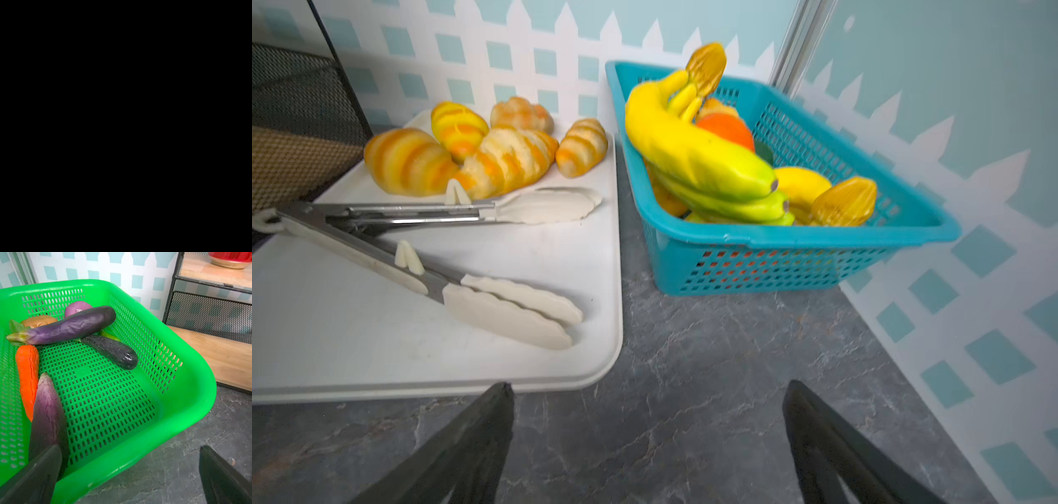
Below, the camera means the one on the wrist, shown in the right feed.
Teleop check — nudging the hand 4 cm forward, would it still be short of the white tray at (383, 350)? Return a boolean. True
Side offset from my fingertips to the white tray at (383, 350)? 17.1 cm to the left.
